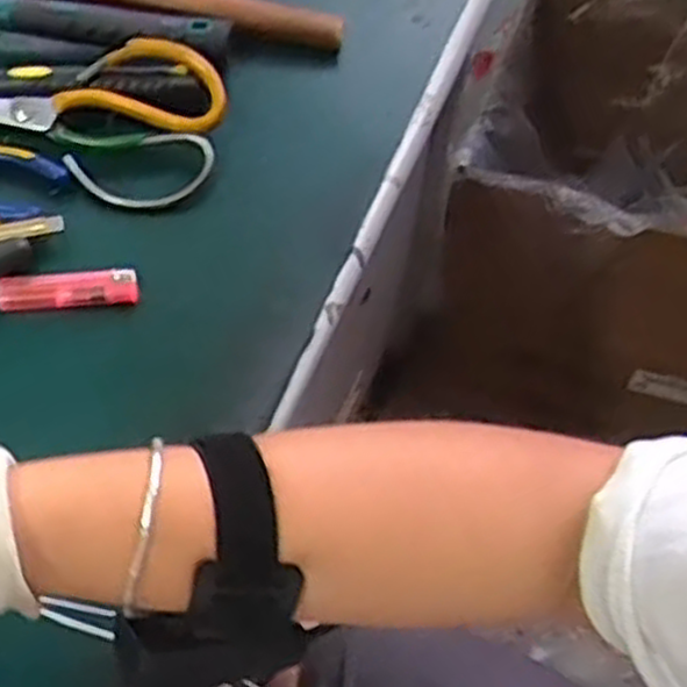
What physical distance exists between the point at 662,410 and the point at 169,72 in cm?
86.0

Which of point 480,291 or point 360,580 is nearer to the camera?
point 360,580

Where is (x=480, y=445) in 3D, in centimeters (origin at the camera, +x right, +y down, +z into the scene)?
(4.7, 3.6, 32.4)

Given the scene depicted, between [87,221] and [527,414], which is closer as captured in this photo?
[87,221]

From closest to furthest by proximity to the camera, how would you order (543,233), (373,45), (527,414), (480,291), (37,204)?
(37,204) → (373,45) → (543,233) → (480,291) → (527,414)

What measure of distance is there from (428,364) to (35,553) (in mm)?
1090

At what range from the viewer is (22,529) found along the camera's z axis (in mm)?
255

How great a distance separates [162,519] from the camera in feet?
0.894

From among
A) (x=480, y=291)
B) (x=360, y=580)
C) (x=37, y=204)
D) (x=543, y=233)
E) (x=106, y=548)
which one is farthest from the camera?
(x=480, y=291)

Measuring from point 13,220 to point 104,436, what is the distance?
142mm

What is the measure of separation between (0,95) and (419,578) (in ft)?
1.372

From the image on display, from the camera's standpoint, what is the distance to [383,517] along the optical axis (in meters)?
0.297

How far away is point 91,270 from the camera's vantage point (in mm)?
515

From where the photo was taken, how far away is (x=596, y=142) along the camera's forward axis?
1398mm

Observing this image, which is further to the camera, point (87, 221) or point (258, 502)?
point (87, 221)

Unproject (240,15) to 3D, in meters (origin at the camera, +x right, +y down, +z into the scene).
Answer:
(-0.069, -0.209, 0.622)

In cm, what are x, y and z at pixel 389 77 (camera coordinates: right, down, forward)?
(2.7, -16.7, 61.9)

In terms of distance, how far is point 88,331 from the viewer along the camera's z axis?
19.85 inches

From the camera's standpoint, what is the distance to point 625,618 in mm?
293

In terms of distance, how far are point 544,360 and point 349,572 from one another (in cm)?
94.7

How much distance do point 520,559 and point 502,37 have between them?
3.103 feet

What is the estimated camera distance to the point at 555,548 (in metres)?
0.319

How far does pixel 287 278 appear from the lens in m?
0.539
